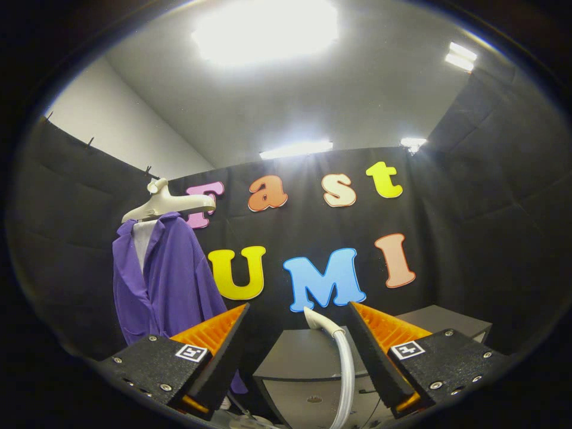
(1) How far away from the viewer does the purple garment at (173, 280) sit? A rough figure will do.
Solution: Approx. 37 cm.
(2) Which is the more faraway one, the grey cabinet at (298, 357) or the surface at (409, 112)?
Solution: The surface at (409, 112).
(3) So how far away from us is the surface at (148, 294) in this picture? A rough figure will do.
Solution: Approx. 36 cm.
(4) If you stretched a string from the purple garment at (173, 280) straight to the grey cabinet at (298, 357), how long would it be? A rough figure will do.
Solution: Approx. 36 cm.
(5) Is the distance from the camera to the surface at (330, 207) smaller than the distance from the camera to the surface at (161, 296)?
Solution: No.
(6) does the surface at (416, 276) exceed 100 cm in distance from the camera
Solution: No.
